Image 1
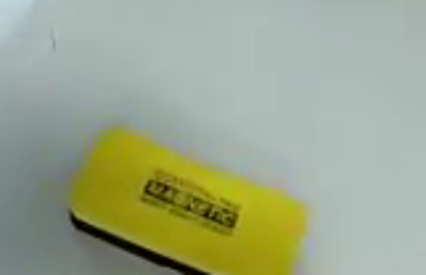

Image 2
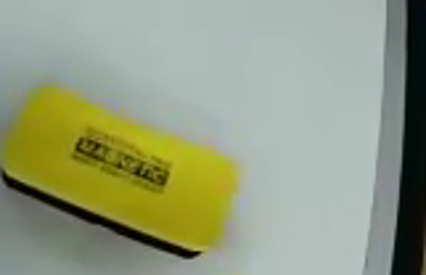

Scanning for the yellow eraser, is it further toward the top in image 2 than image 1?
yes
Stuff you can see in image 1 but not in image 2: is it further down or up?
up
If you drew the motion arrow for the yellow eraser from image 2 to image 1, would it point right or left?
right
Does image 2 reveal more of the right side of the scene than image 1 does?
yes
